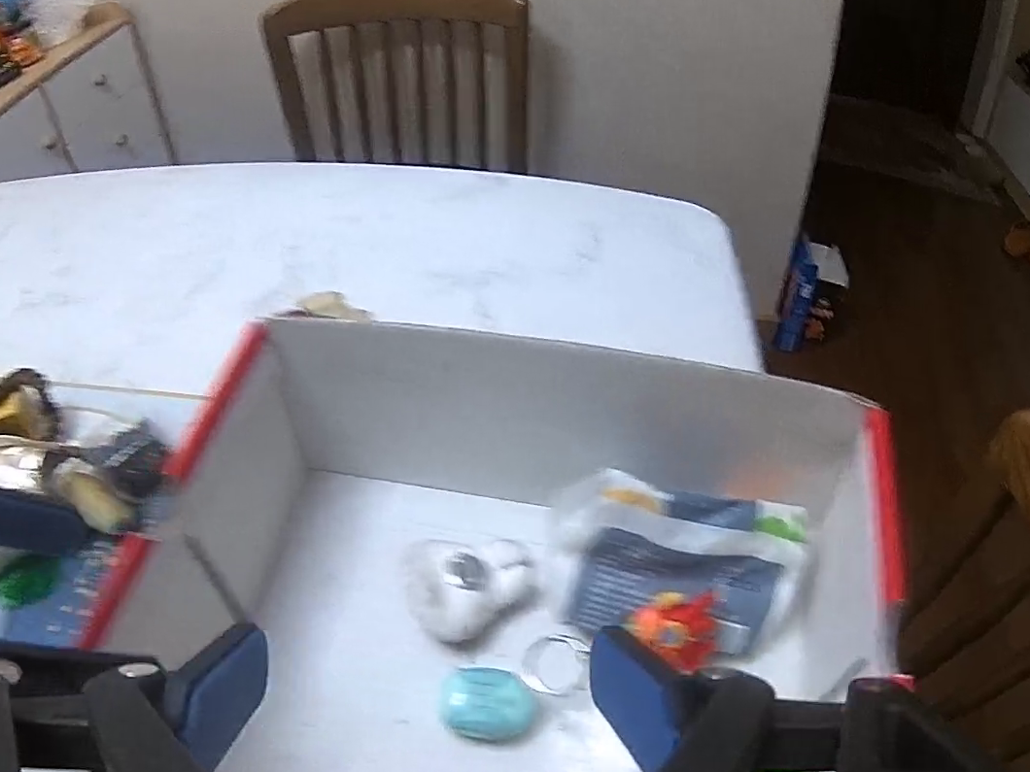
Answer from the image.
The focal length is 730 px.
* **required jaw opening for the teal keychain:** 4.4 cm
* **spatial distance the teal keychain near (484,706) to the orange toy near (677,627):** 8.8 cm
